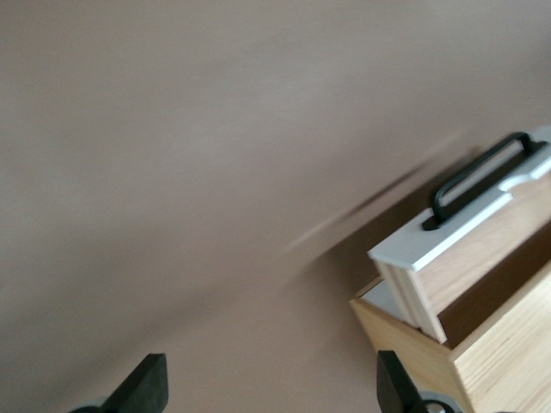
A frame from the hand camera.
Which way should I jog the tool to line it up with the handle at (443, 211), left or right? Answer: Right.
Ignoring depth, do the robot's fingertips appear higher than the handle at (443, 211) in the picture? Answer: No.
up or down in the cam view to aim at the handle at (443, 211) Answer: Up.
